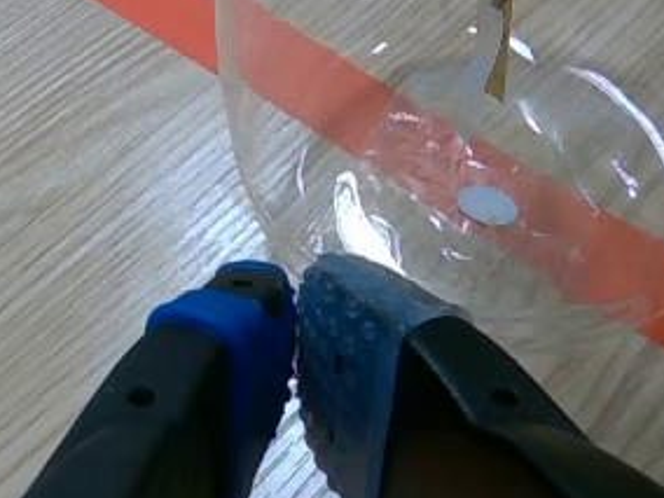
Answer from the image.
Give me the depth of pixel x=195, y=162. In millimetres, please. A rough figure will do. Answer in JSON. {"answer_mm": 204}
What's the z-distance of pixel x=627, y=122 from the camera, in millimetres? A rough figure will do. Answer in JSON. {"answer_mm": 197}
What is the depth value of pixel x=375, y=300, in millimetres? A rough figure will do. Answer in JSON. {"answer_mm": 108}
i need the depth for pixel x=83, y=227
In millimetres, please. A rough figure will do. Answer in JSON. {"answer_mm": 196}
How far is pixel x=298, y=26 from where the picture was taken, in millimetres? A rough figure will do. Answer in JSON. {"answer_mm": 225}
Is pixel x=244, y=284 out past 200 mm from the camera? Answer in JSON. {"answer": false}
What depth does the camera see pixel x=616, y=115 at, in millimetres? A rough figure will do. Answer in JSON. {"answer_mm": 198}
